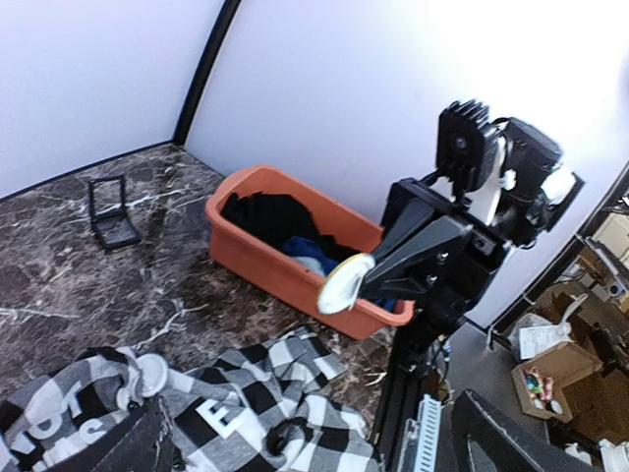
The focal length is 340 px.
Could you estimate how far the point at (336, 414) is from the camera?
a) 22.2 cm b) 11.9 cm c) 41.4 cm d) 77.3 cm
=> c)
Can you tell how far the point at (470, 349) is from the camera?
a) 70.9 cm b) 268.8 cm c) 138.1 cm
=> a)
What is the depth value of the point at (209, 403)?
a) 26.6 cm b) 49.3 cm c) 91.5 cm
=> a)
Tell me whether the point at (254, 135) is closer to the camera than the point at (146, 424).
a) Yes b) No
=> b)
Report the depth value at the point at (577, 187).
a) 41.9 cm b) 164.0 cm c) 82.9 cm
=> a)
